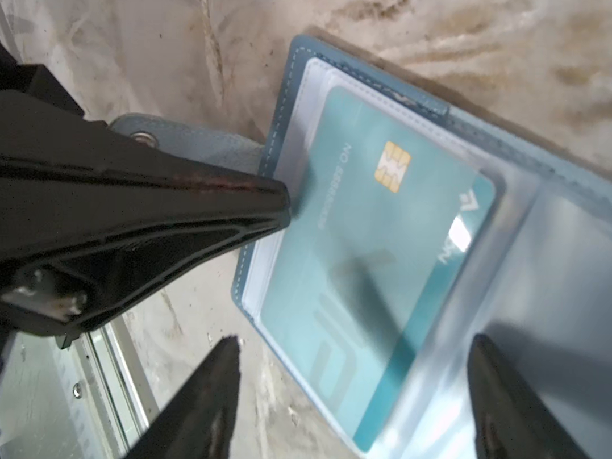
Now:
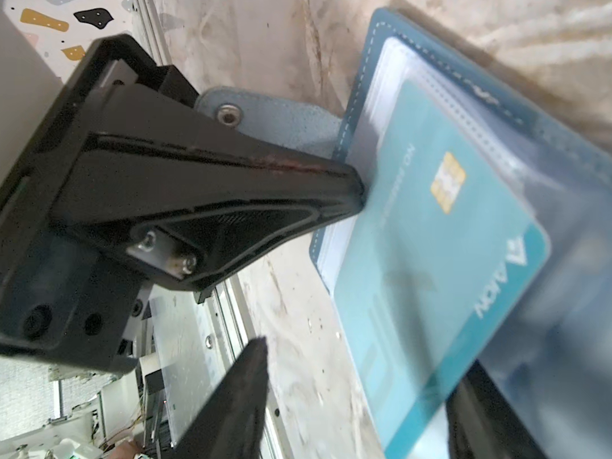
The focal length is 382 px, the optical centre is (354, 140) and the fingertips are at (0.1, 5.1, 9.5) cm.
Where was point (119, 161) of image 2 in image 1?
out of view
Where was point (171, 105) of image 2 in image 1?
[64, 117]
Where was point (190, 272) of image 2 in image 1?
[79, 312]
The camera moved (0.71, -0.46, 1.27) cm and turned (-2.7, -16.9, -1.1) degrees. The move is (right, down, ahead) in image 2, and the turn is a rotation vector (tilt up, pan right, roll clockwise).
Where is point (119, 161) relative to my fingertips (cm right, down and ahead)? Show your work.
Match in image 1: out of view, so can't triangulate
Depth ~ 10.7 cm
Right of the camera = (x - centre x) * depth / focal length = (119 - 354) * 10.7 / 382 = -6.6 cm
Down from the camera = (y - centre y) * depth / focal length = (161 - 140) * 10.7 / 382 = 0.6 cm
Offset = (right, down, depth) - fingertips = (-6.6, 0.6, 10.7) - (0.1, 5.1, 9.5) = (-6.7, -4.5, 1.2) cm
Would closing now pinch that exact spot? no
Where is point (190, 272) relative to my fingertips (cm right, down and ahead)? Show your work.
Match in image 1: (79, 312)
Lens distortion: small
With the camera's turn undone = (79, 312) rotated by (2.7, 16.9, 1.1) degrees = (224, 265)
Parallax in x = 224 - 190 = 34 px
Pixels from centre = 224 - 354 = -130 px
Depth = (focal length * move right - pixels from centre * move ahead) / parallax = (382 * 0.71 - (-130) * 1.27) / 34 = (271.22 - (-165.1)) / 34 = 436.32 / 34 = 12.8 cm
Right of the camera ~ -5.5 cm
Down from the camera ~ 4.1 cm
Offset = (right, down, depth) - fingertips = (-5.5, 4.1, 12.8) - (0.1, 5.1, 9.5) = (-5.6, -1.0, 3.3) cm
Would closing now pinch that exact spot? no
